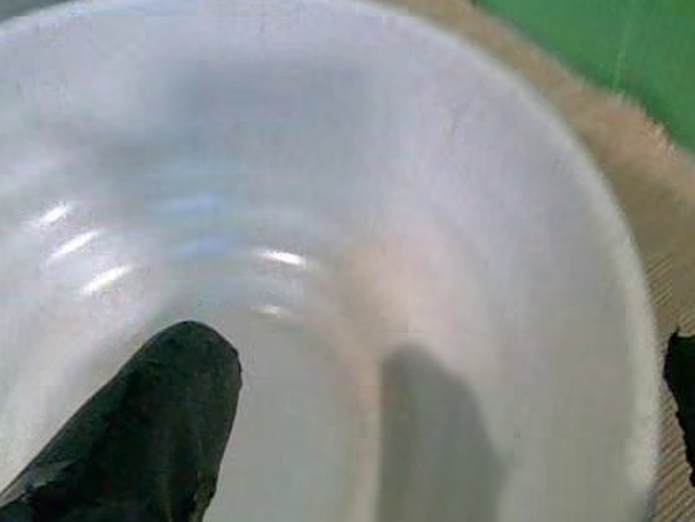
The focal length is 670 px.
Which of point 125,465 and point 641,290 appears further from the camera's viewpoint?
point 641,290

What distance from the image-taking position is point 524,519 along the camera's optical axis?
9.8 cm

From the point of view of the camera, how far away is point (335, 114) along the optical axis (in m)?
0.144

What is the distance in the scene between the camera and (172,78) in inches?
5.84

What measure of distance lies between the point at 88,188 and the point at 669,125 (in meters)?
0.141

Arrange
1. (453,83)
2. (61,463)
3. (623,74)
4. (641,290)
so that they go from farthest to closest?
(623,74), (453,83), (641,290), (61,463)

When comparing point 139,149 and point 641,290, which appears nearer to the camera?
point 641,290

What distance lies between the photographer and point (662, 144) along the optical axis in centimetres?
16.9

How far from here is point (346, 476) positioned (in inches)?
4.98

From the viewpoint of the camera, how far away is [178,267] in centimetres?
15.7

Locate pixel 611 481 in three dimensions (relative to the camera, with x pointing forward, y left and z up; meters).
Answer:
(0.083, -0.034, -0.029)

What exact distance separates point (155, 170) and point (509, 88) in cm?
8.1

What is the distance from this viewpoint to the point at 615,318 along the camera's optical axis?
92mm

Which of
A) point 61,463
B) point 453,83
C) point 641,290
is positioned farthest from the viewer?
point 453,83

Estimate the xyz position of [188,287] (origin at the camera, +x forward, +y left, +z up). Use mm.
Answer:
(156, 36, -6)

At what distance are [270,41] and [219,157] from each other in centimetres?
2.8

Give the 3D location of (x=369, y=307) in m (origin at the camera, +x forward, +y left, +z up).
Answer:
(0.144, -0.005, -0.010)

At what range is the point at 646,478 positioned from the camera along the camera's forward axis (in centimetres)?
8.2

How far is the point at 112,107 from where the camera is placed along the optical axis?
0.149 m

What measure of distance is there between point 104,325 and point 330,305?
5.1 centimetres

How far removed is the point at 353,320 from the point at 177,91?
62 millimetres

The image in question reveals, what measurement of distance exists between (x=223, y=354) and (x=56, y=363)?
72 millimetres

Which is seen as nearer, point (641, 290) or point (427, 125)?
point (641, 290)
